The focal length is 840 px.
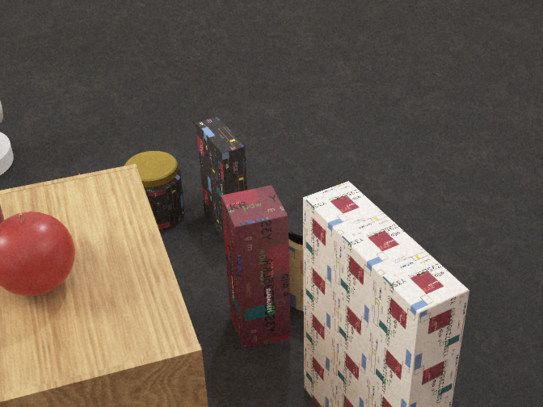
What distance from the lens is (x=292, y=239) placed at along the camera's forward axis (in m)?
1.075

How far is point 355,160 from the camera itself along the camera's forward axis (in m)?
1.434

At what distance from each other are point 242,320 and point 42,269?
33.9 centimetres

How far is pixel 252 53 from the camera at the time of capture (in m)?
1.760

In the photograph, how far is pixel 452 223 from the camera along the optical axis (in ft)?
4.231

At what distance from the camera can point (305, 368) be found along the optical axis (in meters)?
1.015

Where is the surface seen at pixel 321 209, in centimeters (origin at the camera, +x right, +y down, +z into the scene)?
(5.0, 0.6, 84.4)

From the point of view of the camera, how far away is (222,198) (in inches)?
39.89

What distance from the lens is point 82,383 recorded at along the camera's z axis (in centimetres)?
73.7

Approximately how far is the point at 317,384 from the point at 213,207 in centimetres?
37.5

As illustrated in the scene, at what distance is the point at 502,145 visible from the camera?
145.8 cm

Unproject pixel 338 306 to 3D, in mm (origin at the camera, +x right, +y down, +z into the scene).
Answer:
(70, 107, 868)

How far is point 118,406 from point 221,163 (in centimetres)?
47.6

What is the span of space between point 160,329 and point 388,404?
24.2 cm

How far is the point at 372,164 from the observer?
142.3 cm

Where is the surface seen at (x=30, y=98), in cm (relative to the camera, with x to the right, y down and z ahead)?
(-46.4, -20.3, 163.3)

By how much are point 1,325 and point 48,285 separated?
0.056 metres

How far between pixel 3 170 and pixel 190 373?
77.9 cm
